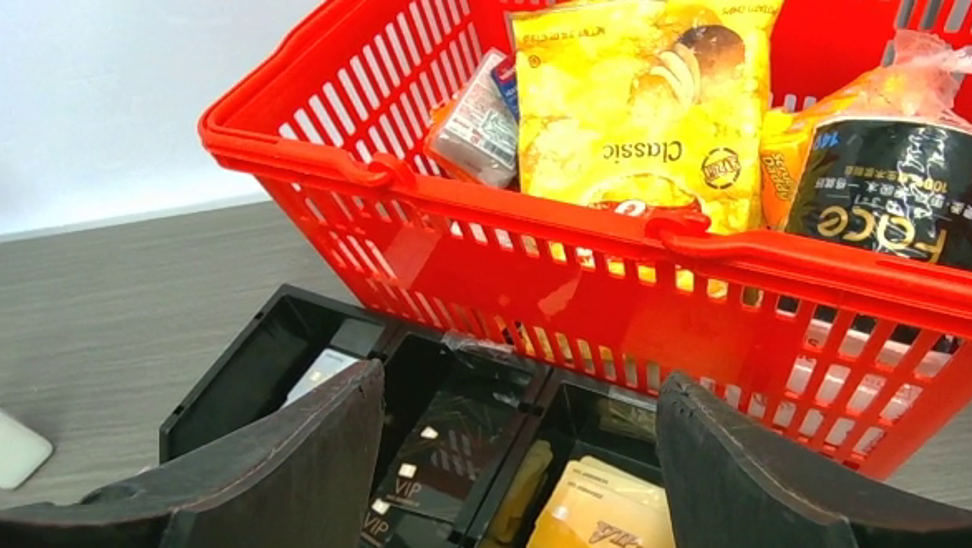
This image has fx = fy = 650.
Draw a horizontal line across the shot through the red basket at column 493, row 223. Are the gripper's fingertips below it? Yes.
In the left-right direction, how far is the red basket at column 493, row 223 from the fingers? 1.4 cm to the left, approximately.
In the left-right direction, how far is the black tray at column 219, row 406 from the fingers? 22.5 cm to the left, approximately.
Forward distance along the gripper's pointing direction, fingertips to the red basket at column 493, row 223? About 14.1 cm, forward only.
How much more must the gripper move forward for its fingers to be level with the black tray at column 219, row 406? The black tray at column 219, row 406: 16.5 cm.
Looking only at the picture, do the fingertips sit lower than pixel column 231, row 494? No.
